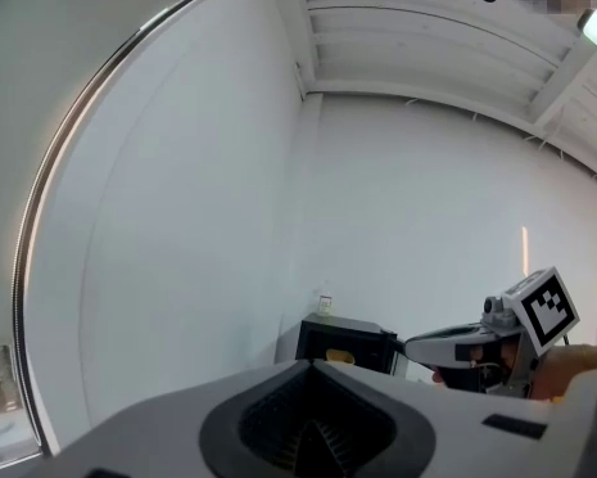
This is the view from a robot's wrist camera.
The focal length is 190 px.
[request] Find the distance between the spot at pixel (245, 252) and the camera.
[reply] roughly 935 mm
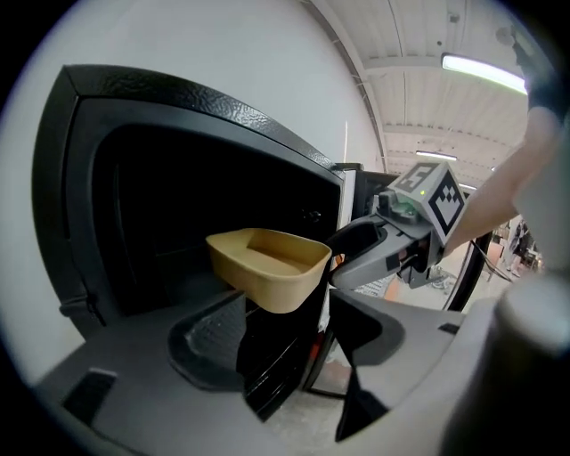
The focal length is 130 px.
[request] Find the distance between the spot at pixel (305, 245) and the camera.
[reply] roughly 157 mm
